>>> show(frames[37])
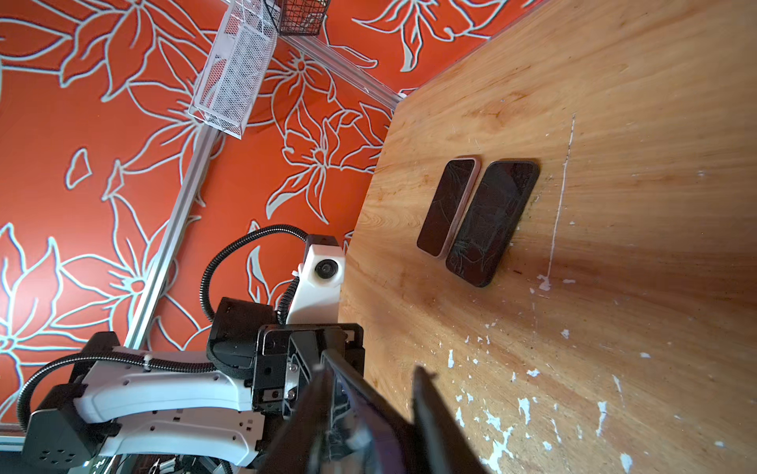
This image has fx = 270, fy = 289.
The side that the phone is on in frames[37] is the right.
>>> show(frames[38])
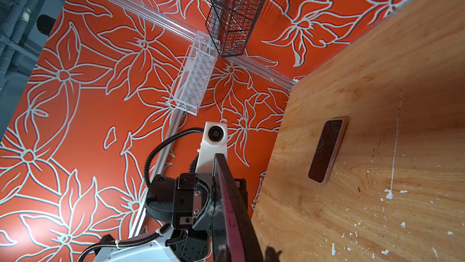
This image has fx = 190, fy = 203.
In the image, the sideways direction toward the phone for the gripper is right.
